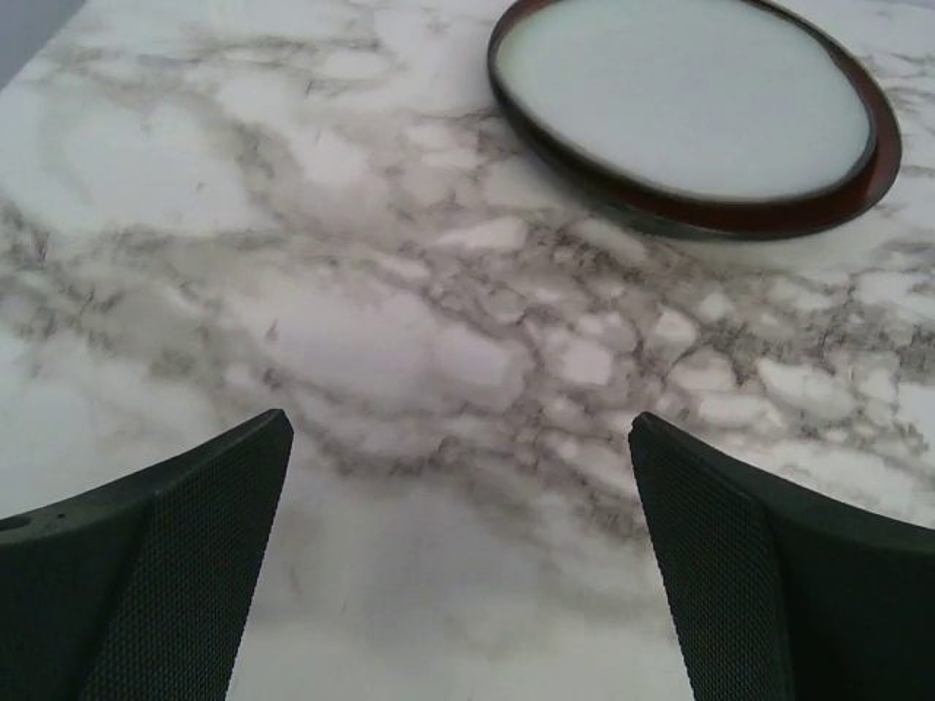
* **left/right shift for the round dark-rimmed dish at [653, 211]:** Right 8.3 cm.
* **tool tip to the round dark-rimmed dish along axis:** 11.1 cm.
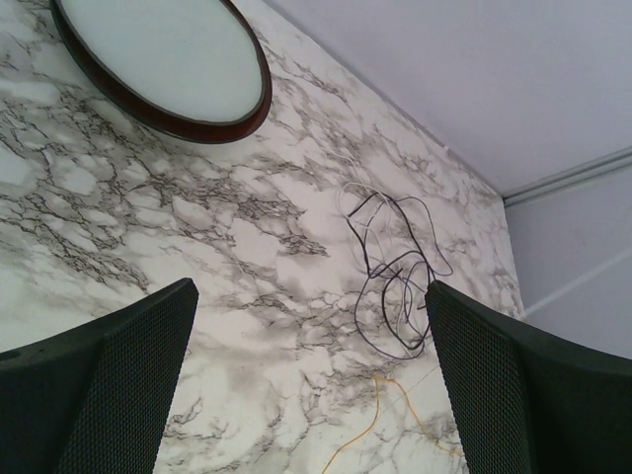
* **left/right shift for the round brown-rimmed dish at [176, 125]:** Left 11.0 cm.
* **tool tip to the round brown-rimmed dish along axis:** 19.6 cm.
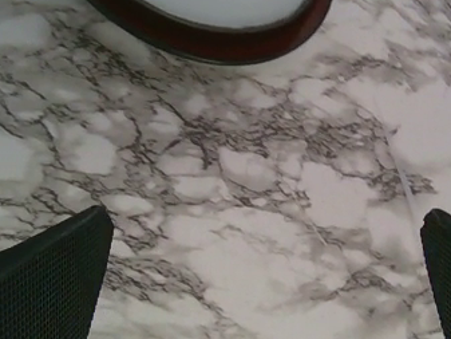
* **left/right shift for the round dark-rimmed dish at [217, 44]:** Left 2.4 cm.
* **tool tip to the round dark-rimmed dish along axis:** 15.1 cm.
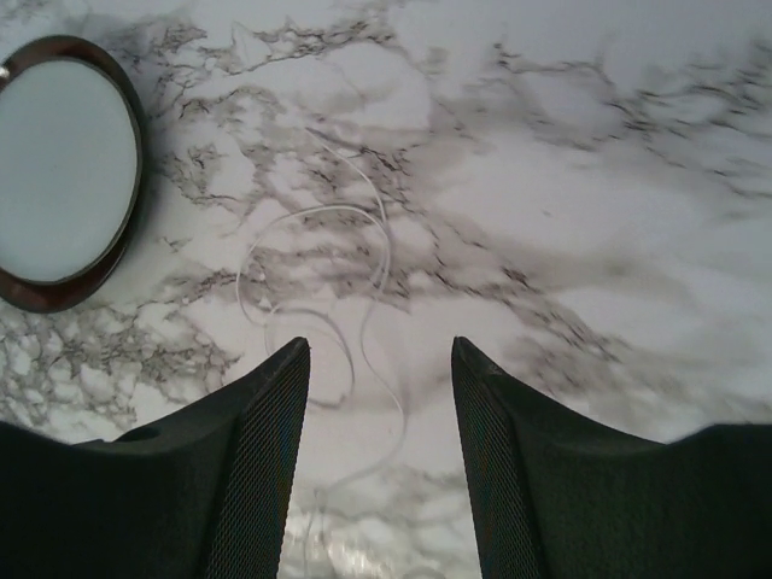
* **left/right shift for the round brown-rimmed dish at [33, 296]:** Left 26.0 cm.
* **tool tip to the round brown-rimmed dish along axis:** 13.9 cm.
